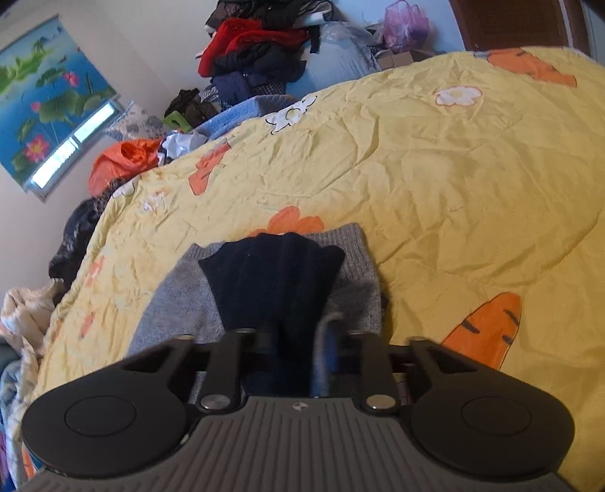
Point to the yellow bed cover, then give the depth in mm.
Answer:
(435, 189), 203 mm

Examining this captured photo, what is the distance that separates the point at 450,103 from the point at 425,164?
0.116 m

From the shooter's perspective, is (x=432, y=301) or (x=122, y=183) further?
(x=122, y=183)

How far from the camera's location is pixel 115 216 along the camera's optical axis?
0.665m

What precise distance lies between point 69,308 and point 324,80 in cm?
156.5

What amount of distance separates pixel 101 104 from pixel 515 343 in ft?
9.390

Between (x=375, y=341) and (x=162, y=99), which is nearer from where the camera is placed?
(x=375, y=341)

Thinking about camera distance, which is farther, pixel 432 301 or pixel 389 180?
pixel 389 180

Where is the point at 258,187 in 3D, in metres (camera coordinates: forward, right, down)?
(0.361, -0.053, -0.087)

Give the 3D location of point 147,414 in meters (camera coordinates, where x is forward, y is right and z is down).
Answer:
(0.048, -0.033, 0.036)

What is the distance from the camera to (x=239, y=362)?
74 millimetres

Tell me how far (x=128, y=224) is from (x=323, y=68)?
1.331 metres

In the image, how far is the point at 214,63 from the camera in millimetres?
1338

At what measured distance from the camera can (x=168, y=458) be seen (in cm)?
3.9

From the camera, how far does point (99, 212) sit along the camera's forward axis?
0.760 m

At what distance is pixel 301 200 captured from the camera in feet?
0.954

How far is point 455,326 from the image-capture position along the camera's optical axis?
13.7 centimetres

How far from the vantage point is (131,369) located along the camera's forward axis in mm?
67
